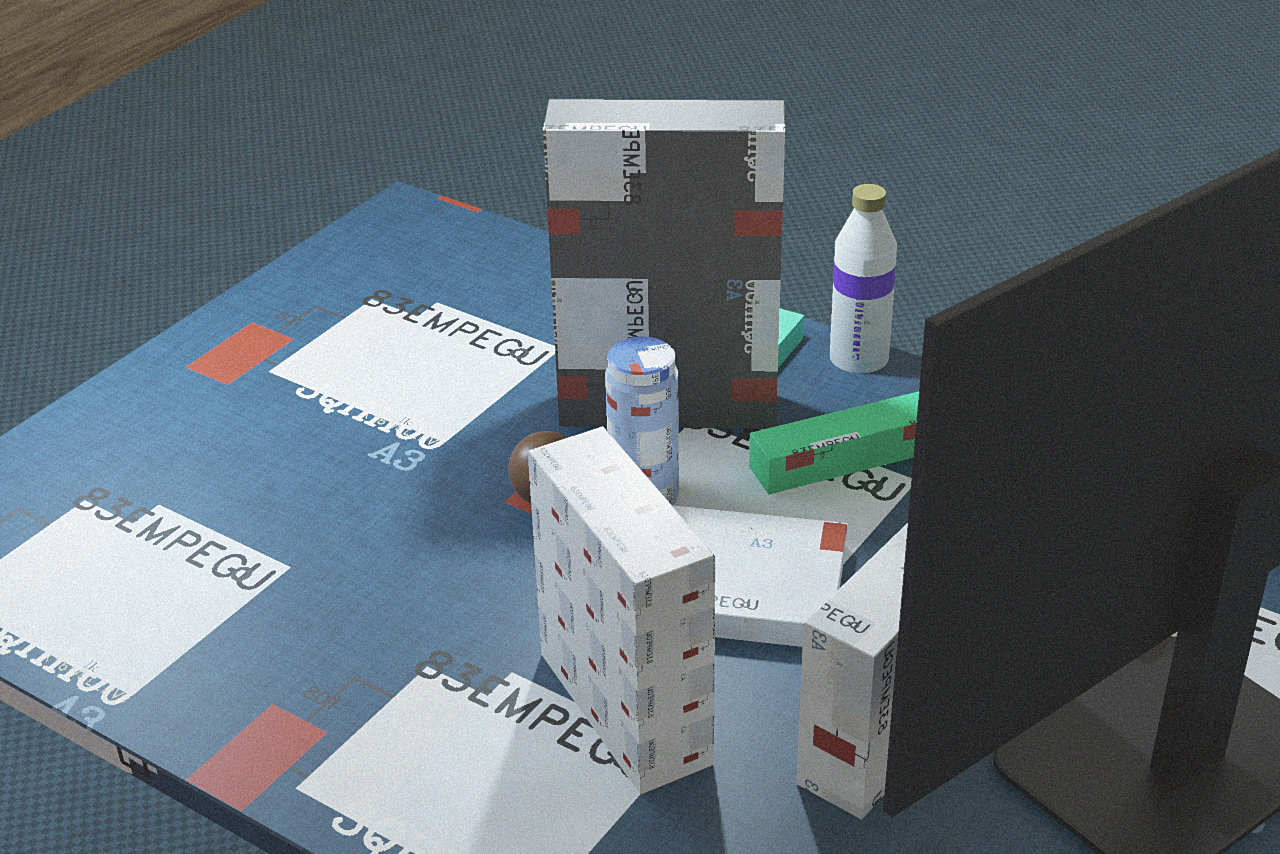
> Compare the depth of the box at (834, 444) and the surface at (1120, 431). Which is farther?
the box at (834, 444)
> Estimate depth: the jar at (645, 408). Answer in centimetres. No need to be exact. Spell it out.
one hundred fifty-six centimetres
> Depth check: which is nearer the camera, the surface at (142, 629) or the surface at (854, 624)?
the surface at (854, 624)
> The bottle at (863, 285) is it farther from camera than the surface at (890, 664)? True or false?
true
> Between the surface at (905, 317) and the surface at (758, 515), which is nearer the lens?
the surface at (758, 515)
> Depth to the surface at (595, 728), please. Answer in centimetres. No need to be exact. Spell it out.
one hundred forty-two centimetres
